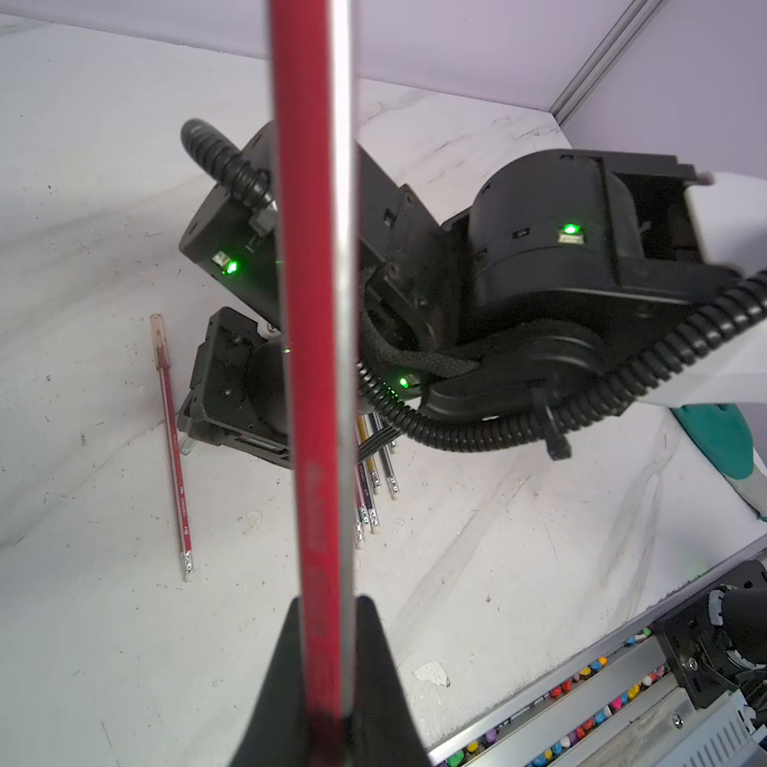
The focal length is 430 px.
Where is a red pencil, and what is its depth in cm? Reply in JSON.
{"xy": [156, 317], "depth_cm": 36.9}
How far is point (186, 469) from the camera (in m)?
0.329
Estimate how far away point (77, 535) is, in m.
0.289
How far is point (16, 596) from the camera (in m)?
0.266
